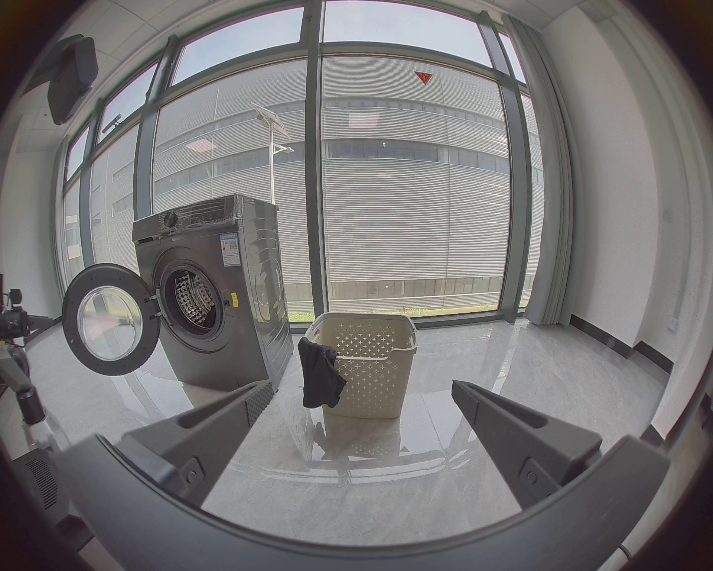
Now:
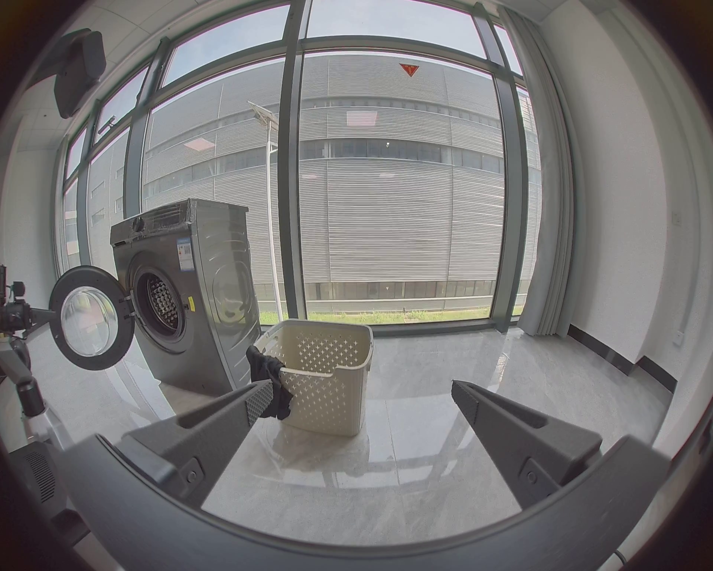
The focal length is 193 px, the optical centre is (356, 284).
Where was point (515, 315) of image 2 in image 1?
[521, 306]
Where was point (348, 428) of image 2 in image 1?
[393, 410]
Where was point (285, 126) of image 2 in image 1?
[311, 128]
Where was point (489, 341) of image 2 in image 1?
[499, 330]
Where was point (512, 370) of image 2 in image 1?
[523, 355]
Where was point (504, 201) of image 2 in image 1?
[508, 200]
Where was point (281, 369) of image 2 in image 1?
[336, 357]
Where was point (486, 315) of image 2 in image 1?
[493, 307]
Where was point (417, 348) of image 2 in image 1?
[436, 338]
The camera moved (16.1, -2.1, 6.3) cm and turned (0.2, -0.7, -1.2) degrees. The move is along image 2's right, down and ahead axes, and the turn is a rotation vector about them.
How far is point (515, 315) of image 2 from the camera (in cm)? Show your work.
In image 1: (521, 306)
Lens distortion: too large to triangulate
Estimated depth ≈ 126.0 cm
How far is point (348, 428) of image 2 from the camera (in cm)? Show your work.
In image 1: (393, 410)
Lens distortion: too large to triangulate
Estimated depth ≈ 56.2 cm
